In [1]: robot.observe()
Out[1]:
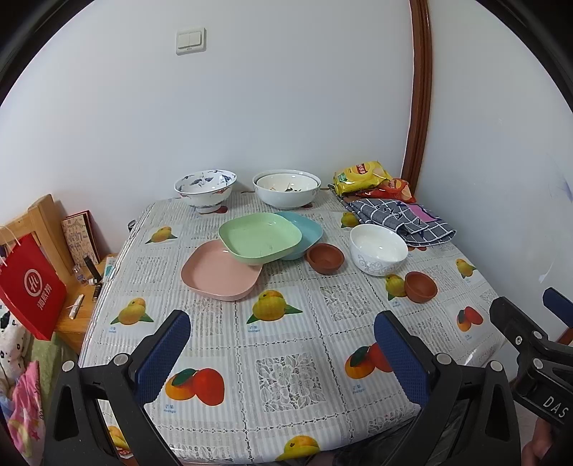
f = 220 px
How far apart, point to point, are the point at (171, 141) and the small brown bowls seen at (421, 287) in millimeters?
761 mm.
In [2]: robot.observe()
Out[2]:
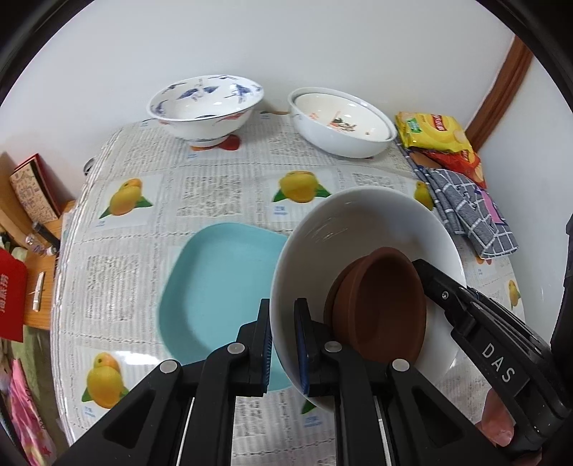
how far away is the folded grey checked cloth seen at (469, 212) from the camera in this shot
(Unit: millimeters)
268 mm.
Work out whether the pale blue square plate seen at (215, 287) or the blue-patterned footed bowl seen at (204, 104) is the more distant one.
The blue-patterned footed bowl.
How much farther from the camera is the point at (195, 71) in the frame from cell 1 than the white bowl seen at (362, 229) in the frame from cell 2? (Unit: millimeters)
321 mm.
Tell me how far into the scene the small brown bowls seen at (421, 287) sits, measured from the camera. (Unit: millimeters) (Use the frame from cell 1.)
356 mm.
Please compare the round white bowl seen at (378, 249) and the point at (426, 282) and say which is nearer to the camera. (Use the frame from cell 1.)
The point at (426, 282).
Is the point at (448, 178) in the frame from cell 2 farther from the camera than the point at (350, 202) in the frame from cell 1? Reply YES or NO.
NO.
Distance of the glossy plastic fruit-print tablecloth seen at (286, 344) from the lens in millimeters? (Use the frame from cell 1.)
290 mm.
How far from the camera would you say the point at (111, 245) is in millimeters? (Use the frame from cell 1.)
695 mm.
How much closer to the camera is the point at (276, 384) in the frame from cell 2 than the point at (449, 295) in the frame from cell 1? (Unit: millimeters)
186 mm.
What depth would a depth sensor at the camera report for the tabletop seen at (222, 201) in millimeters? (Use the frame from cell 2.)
262 mm.
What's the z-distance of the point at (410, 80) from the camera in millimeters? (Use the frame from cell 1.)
543 mm.
